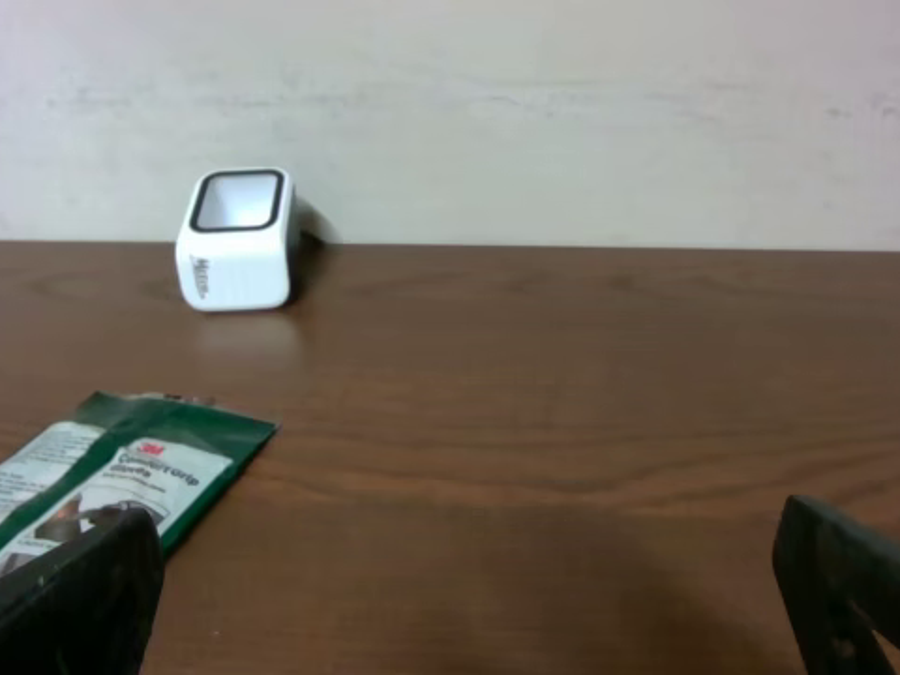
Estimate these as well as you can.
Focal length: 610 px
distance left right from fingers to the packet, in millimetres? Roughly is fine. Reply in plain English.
170 mm to the left or so.
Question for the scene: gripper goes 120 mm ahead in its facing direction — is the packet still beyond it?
Yes
